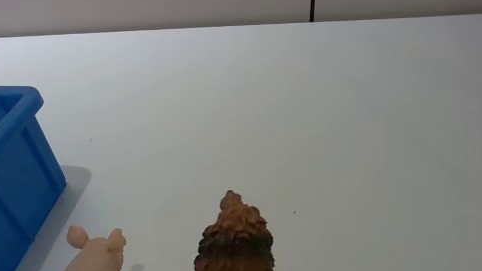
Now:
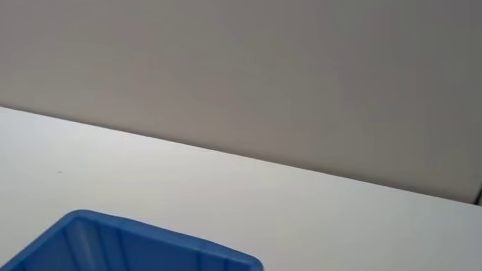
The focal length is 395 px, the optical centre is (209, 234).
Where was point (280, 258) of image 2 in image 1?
[106, 112]
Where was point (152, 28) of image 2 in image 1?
out of view
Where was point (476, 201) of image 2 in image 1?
[310, 18]
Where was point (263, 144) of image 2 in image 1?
[88, 12]
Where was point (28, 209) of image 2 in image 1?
out of view
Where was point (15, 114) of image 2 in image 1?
out of view
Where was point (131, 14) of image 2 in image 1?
out of view
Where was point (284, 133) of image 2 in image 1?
out of view
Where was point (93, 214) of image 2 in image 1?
out of view
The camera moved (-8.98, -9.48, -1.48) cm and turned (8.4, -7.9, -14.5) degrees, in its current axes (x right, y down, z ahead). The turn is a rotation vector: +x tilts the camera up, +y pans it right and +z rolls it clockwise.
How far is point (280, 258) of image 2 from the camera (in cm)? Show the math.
In image 1: (106, 112)
Lens distortion: small
Corrected for the turn = (106, 112) rotated by (-8.4, 7.9, 14.5) degrees = (189, 161)
Shift in y = 161 − 258 = -97 px
Pixels from centre = 161 − 234 = -73 px
Depth = (focal length × move down − pixels from centre × move ahead) / shift = (395 × (-9.48) − (-73) × (-1.48)) / (-97) = (-3744.6 − 108.04) / (-97) = -3852.64 / (-97) = 39.7 cm
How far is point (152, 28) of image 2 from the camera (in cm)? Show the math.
In image 1: out of view, so can't triangulate
Depth ≈ 50.9 cm
